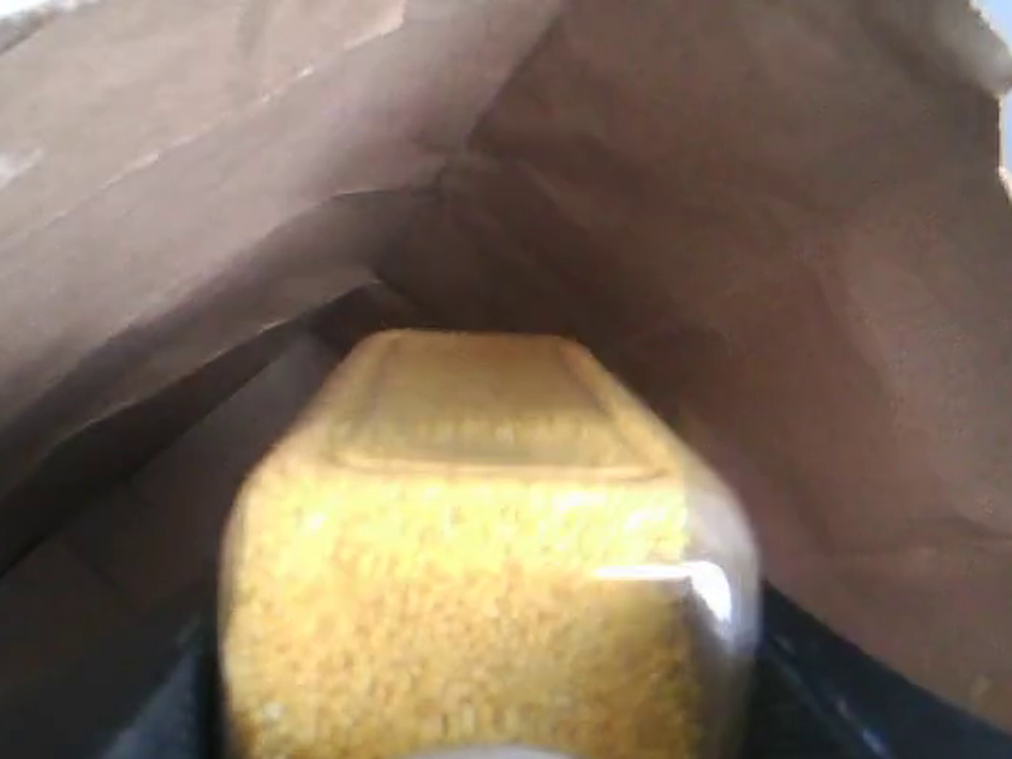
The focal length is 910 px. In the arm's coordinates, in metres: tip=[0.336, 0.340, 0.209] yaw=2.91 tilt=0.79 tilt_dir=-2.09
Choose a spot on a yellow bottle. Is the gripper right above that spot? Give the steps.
Yellow bottle: pixel (482, 612)
Where the gripper would land: (480, 666)
Offset right in the image: about -0.012 m
Offset up in the image: about 0.000 m
Image right, in the arm's axes = (cos(yaw), sin(yaw)) = (cos(2.91), sin(2.91)) = (-0.973, 0.230)
Image up, in the arm's axes = (-sin(yaw), cos(yaw)) = (-0.230, -0.973)
Move = offset right * image right + offset up * image up = -0.012 * (-0.973, 0.230) + 0.000 * (-0.230, -0.973) = (0.012, -0.003) m
Target = tip + move = (0.336, 0.340) + (0.012, -0.003) = (0.348, 0.337) m
Length of the move = sqrt(0.012^2 + (-0.003)^2) = 0.012 m
Lined up (within 0.02 m)? 0.012 < 0.02, so yes
